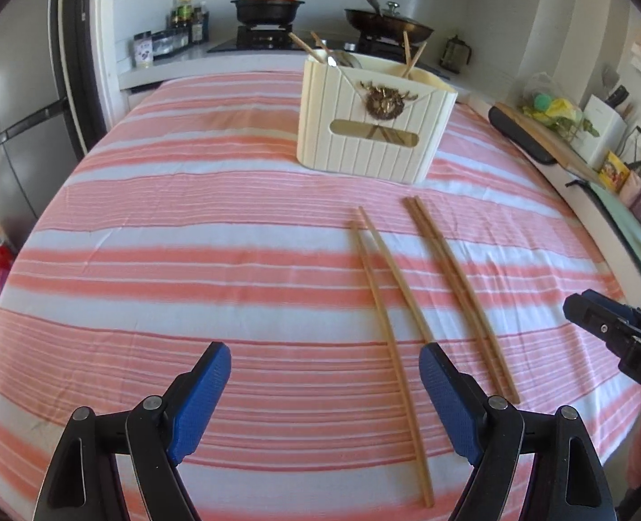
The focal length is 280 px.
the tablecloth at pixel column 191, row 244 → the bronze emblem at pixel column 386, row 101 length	22.3 centimetres
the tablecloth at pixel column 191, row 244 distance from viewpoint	21.5 centimetres
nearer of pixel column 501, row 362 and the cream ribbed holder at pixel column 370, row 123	pixel column 501, row 362
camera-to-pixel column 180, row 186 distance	26.0 centimetres
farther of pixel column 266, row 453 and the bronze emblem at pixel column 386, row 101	the bronze emblem at pixel column 386, row 101
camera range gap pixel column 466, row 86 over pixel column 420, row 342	51.4 centimetres
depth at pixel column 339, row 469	12.5 centimetres
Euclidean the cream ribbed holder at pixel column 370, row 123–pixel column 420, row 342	21.1 centimetres
